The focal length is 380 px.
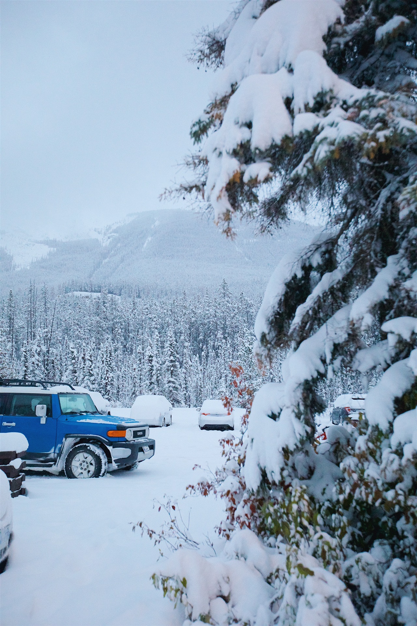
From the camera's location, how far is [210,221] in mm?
4008

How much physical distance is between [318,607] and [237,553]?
1.04 metres

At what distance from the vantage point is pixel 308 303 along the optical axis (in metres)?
3.37

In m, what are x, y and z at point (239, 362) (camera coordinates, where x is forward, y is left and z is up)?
(4.70, -0.38, -0.61)

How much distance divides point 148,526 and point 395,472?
382cm

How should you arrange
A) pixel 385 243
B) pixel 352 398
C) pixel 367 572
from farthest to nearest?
pixel 352 398
pixel 385 243
pixel 367 572

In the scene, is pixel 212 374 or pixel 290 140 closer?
pixel 290 140

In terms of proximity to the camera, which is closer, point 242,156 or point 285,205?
point 242,156

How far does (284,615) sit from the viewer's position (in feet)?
8.14

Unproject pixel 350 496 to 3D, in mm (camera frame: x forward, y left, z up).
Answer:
(2994, -1119, -1440)

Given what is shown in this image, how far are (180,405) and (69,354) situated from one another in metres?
20.3

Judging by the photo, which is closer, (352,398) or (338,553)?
(338,553)

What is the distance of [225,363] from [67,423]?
2586 inches

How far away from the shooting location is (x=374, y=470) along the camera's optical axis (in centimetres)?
271

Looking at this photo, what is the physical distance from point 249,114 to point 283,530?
3091 millimetres

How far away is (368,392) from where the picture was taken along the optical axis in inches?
124

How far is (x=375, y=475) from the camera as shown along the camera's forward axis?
8.77ft

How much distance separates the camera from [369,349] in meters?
3.11

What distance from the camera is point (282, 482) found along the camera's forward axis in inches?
127

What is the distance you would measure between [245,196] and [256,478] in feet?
7.78

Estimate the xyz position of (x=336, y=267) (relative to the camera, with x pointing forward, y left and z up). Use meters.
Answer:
(3.70, -1.24, 0.44)

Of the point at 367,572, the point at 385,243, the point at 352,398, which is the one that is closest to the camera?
the point at 367,572

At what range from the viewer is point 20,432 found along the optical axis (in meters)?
8.06
